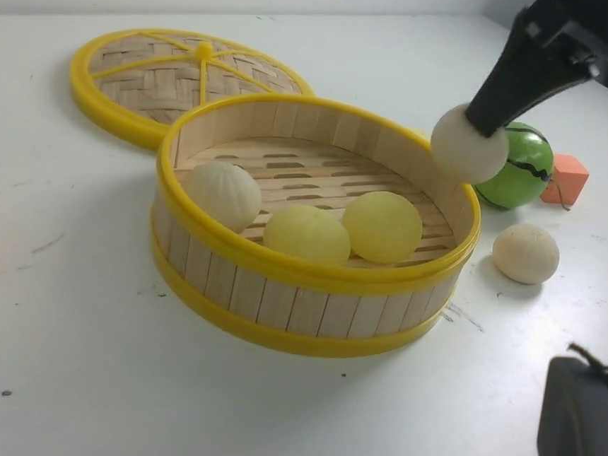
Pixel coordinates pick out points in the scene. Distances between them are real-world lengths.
direct distance the spot at pixel x=201, y=338–the spot at pixel x=270, y=82 = 31.9 cm
the spot at pixel x=201, y=338 z-depth = 37.9 cm
viewer distance to the spot at pixel x=382, y=52 = 84.6 cm
depth margin the spot at pixel x=61, y=71 over the spot at pixel x=90, y=176 = 12.0 cm
